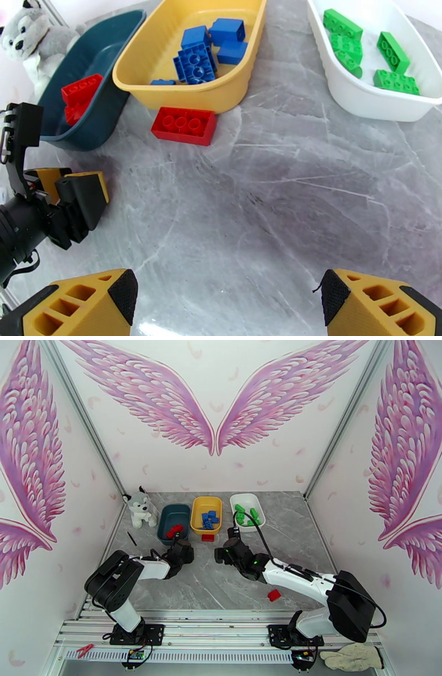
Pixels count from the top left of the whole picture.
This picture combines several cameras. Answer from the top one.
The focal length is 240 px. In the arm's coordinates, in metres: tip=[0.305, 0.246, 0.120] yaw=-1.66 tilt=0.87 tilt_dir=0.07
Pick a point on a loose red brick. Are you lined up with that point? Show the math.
Loose red brick: at (183, 125)
Spot straight below the gripper: (253, 269)
Error right in the picture ≈ -0.064 m
Error up in the picture ≈ 0.141 m
Picture right, in the arm's axes = (cos(yaw), sin(yaw)) = (cos(-1.66), sin(-1.66)) = (-0.089, -0.996)
Picture up, in the arm's axes = (-sin(yaw), cos(yaw)) = (0.996, -0.089)
Move = error right × picture right + error up × picture up = -0.064 × (-0.089, -0.996) + 0.141 × (0.996, -0.089) = (0.146, 0.051) m
Goal = tip + move = (0.305, 0.246) + (0.146, 0.051) = (0.451, 0.297) m
Length of the move = √(0.146² + 0.051²) = 0.155 m
Lined up (within 0.02 m)? 0.155 ≥ 0.02, so no
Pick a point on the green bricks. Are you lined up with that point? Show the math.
Green bricks: at (396, 82)
Spot straight below the gripper: (253, 269)
Error right in the picture ≈ 0.189 m
Error up in the picture ≈ 0.185 m
Picture right, in the arm's axes = (cos(yaw), sin(yaw)) = (cos(-1.66), sin(-1.66)) = (-0.089, -0.996)
Picture up, in the arm's axes = (-sin(yaw), cos(yaw)) = (0.996, -0.089)
Move = error right × picture right + error up × picture up = 0.189 × (-0.089, -0.996) + 0.185 × (0.996, -0.089) = (0.167, -0.205) m
Goal = tip + move = (0.305, 0.246) + (0.167, -0.205) = (0.472, 0.041) m
Length of the move = √(0.167² + (-0.205)²) = 0.264 m
Lined up (within 0.02 m)? 0.264 ≥ 0.02, so no
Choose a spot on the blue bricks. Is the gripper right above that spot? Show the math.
Blue bricks: at (196, 59)
Spot straight below the gripper: (253, 269)
Error right in the picture ≈ -0.049 m
Error up in the picture ≈ 0.216 m
Picture right, in the arm's axes = (cos(yaw), sin(yaw)) = (cos(-1.66), sin(-1.66)) = (-0.089, -0.996)
Picture up, in the arm's axes = (-sin(yaw), cos(yaw)) = (0.996, -0.089)
Move = error right × picture right + error up × picture up = -0.049 × (-0.089, -0.996) + 0.216 × (0.996, -0.089) = (0.219, 0.030) m
Goal = tip + move = (0.305, 0.246) + (0.219, 0.030) = (0.524, 0.276) m
Length of the move = √(0.219² + 0.030²) = 0.221 m
Lined up (within 0.02 m)? 0.221 ≥ 0.02, so no
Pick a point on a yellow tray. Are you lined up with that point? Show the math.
Yellow tray: at (221, 97)
Spot straight below the gripper: (253, 269)
Error right in the picture ≈ -0.021 m
Error up in the picture ≈ 0.156 m
Picture right, in the arm's axes = (cos(yaw), sin(yaw)) = (cos(-1.66), sin(-1.66)) = (-0.089, -0.996)
Picture up, in the arm's axes = (-sin(yaw), cos(yaw)) = (0.996, -0.089)
Move = error right × picture right + error up × picture up = -0.021 × (-0.089, -0.996) + 0.156 × (0.996, -0.089) = (0.157, 0.007) m
Goal = tip + move = (0.305, 0.246) + (0.157, 0.007) = (0.462, 0.253) m
Length of the move = √(0.157² + 0.007²) = 0.157 m
Lined up (within 0.02 m)? 0.157 ≥ 0.02, so no
